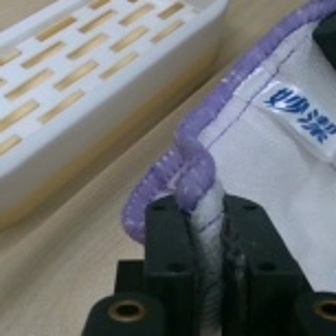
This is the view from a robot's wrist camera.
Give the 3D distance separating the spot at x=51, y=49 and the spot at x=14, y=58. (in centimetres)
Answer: 1.5 cm
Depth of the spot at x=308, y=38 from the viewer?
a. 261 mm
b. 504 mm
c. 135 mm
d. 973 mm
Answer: c.
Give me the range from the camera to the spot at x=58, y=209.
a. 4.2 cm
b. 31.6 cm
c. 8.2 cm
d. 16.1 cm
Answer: d.
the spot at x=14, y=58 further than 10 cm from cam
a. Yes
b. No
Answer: a.
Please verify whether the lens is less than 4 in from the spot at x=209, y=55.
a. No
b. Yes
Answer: a.
